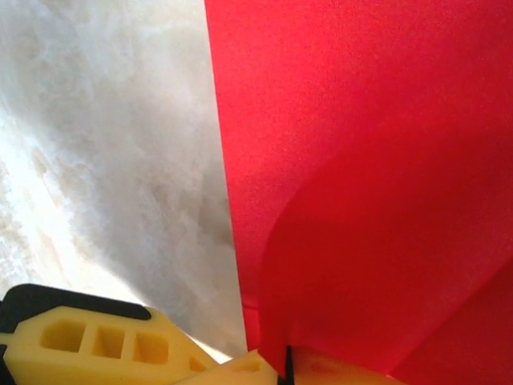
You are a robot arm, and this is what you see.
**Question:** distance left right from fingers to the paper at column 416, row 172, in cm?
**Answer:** Right by 2.4 centimetres.

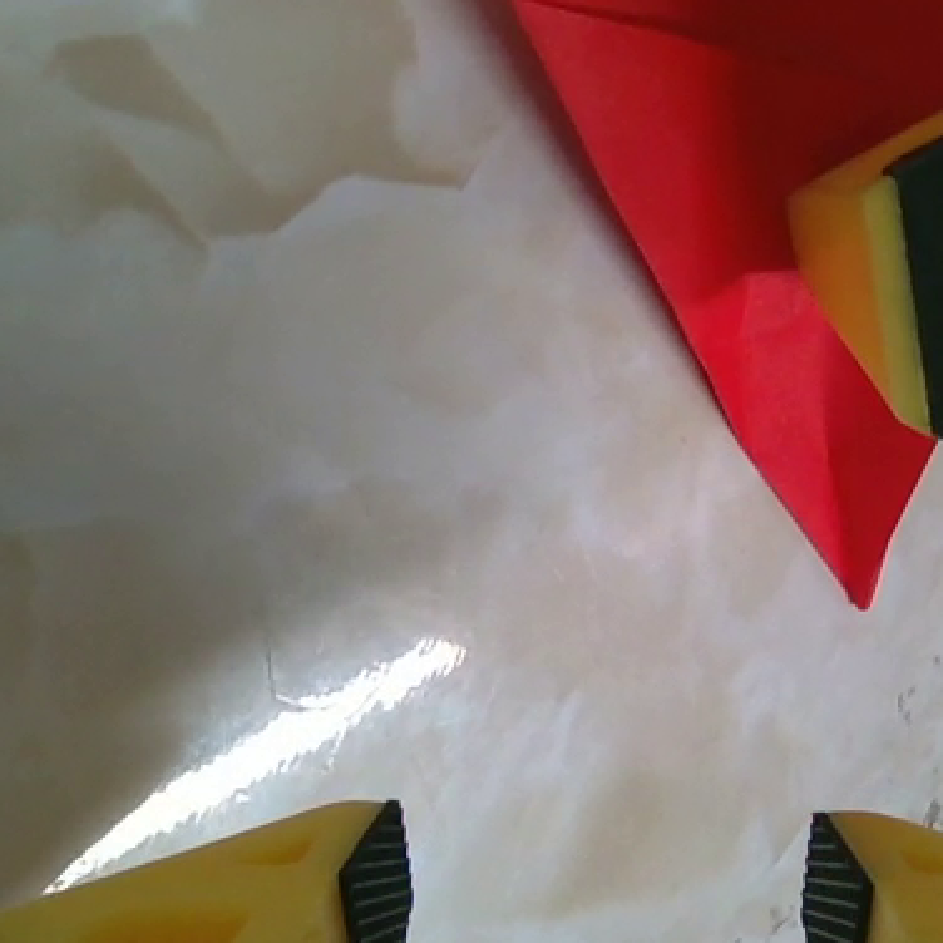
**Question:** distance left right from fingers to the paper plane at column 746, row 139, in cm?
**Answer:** Right by 1.9 centimetres.

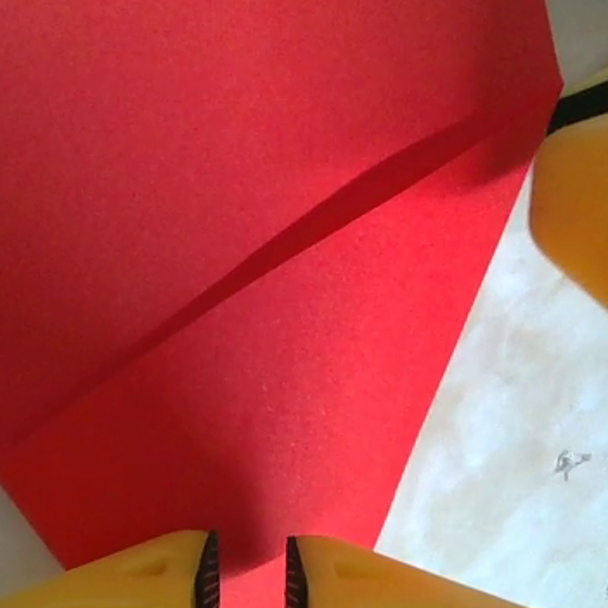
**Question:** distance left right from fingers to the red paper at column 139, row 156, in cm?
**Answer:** Left by 1.4 centimetres.

